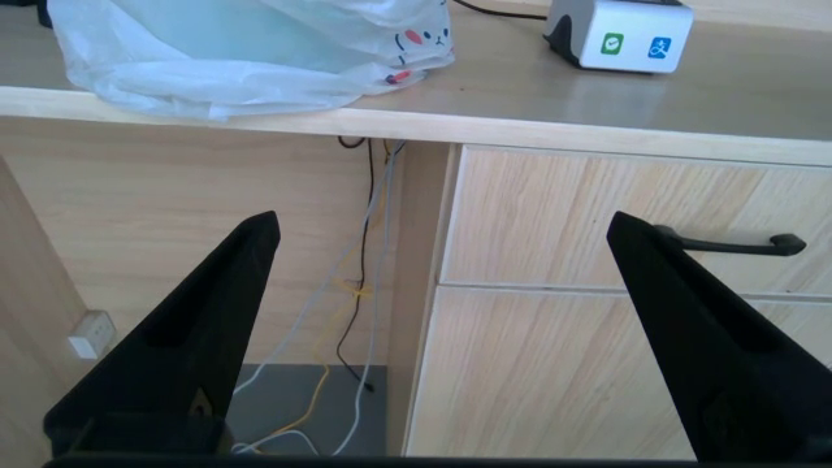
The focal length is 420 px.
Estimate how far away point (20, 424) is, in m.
0.87
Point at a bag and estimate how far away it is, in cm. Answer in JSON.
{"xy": [200, 59], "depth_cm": 21.8}
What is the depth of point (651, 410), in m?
0.54
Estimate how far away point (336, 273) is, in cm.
96.6
